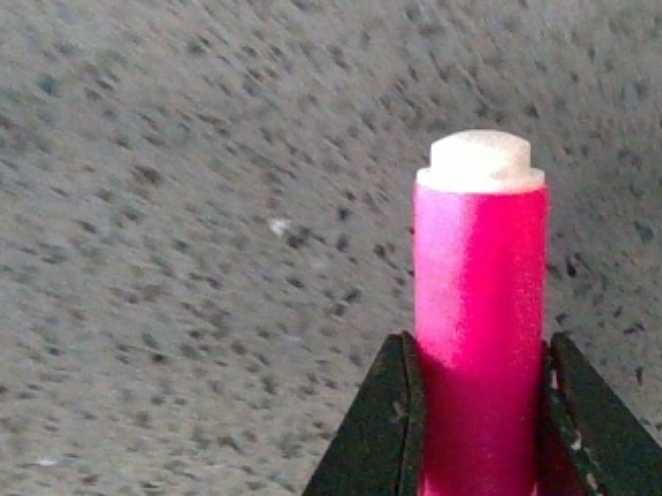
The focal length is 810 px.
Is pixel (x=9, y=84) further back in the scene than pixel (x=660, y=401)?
Yes

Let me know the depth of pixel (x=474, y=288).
I'd estimate 0.086 m.

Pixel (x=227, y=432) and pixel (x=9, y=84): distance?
Just about 0.072 m.

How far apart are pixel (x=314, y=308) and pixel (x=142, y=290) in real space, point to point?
Straight line: 0.031 m.

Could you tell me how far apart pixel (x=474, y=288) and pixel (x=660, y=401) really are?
Roughly 0.053 m in a straight line.

